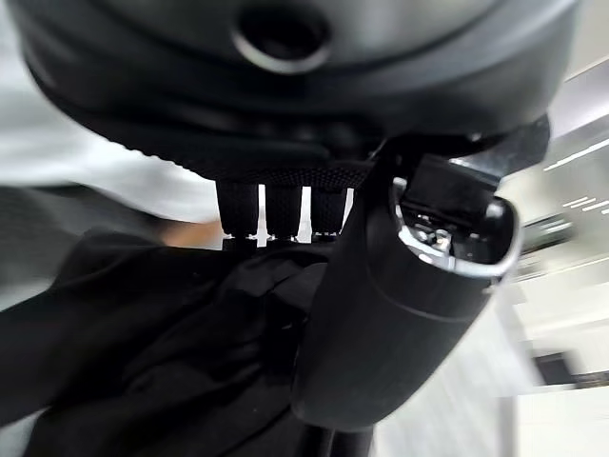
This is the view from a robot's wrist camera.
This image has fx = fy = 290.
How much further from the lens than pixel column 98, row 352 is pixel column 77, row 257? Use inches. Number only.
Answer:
1.2
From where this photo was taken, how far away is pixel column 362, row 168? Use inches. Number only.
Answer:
3.2
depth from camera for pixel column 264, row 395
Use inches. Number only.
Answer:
4.8
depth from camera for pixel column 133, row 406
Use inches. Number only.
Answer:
4.1
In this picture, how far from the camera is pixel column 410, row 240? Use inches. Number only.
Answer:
2.5
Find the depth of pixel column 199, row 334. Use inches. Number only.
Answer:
4.6
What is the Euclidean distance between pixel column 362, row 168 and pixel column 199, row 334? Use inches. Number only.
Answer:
3.6
